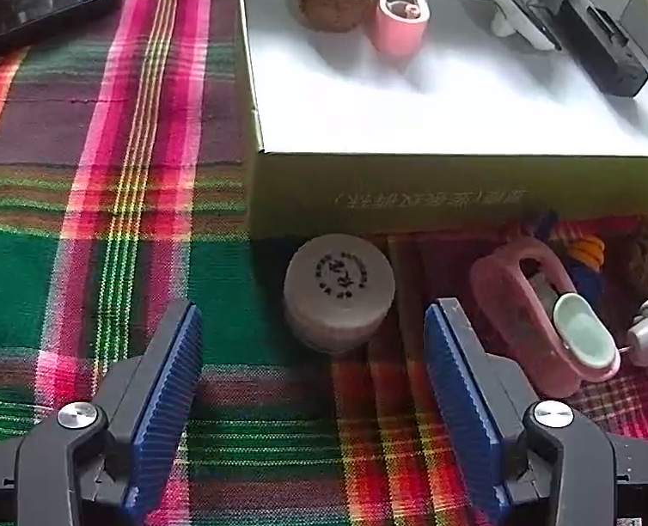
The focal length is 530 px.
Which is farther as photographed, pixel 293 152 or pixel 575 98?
pixel 575 98

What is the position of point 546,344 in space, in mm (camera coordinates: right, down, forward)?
(58, 23, 131)

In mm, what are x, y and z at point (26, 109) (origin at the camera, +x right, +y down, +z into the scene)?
(-107, -51, 162)

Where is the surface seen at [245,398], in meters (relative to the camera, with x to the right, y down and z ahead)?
(-0.019, 0.034, 0.129)

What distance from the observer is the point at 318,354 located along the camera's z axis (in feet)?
0.452

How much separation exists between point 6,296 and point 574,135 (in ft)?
0.708

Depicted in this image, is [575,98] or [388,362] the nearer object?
[388,362]

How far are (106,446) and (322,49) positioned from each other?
17.1 centimetres

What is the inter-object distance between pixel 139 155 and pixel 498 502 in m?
0.142

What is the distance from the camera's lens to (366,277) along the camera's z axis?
0.429 feet

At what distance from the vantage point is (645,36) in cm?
25.1

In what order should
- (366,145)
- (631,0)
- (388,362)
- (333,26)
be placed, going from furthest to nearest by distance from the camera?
(631,0), (333,26), (366,145), (388,362)

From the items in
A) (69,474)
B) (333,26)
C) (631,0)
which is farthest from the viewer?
(631,0)

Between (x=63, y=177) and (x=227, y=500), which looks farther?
(x=63, y=177)

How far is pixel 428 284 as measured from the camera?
0.154m

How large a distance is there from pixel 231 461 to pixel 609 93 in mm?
229

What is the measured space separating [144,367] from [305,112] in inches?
4.47

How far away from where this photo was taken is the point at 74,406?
0.269ft

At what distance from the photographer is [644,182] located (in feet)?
0.517

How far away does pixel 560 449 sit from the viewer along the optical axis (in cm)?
7.5

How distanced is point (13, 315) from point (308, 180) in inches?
3.46

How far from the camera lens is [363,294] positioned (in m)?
0.128

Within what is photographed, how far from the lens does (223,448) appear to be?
121 millimetres
